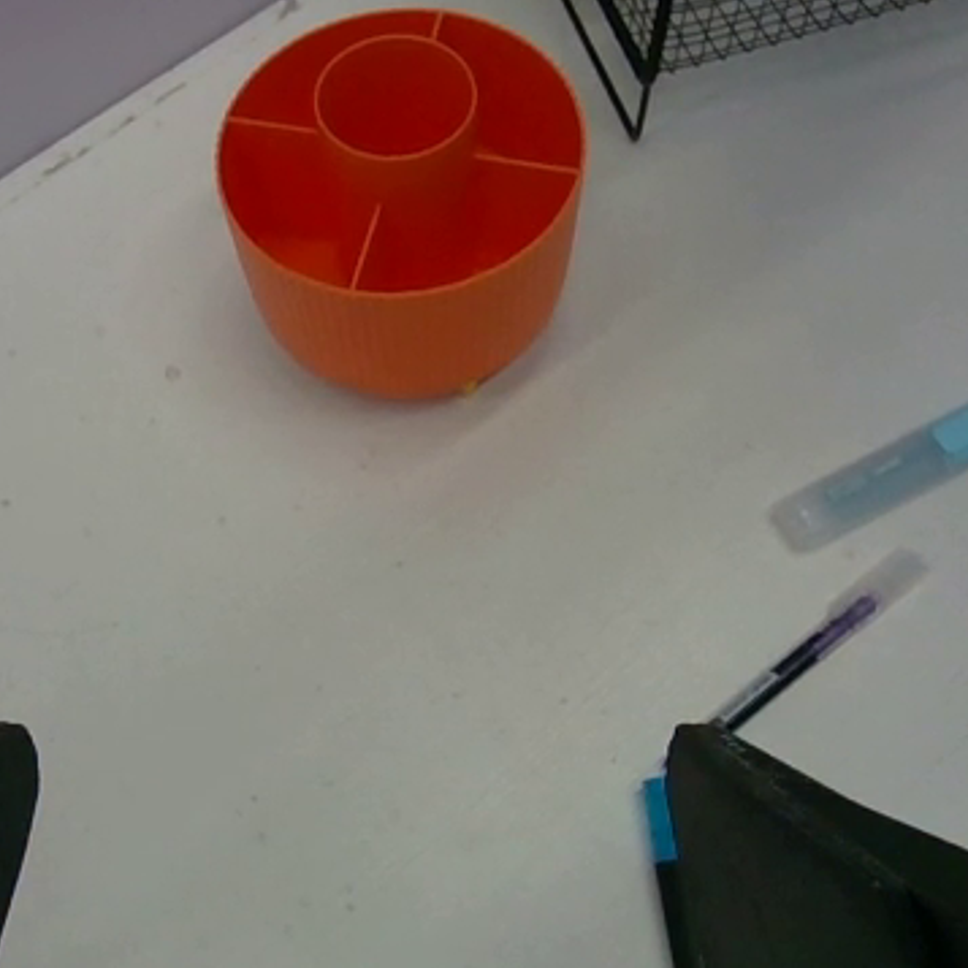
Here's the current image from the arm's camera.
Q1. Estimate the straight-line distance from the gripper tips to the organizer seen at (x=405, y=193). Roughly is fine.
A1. 31 centimeters.

